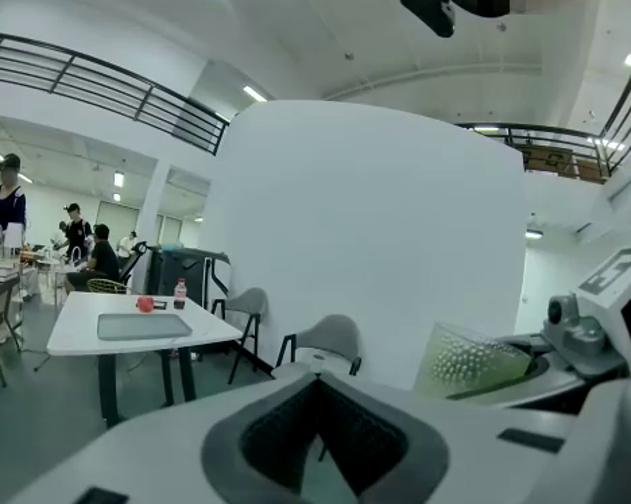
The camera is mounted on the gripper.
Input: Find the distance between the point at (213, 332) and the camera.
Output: 74.6 centimeters.
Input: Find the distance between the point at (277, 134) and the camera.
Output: 238.2 centimeters.
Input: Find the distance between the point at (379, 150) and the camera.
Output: 153.1 centimeters.
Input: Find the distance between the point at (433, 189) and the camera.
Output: 124.7 centimeters.
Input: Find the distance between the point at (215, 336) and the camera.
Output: 71.0 centimeters.
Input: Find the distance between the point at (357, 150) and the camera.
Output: 164.9 centimeters.
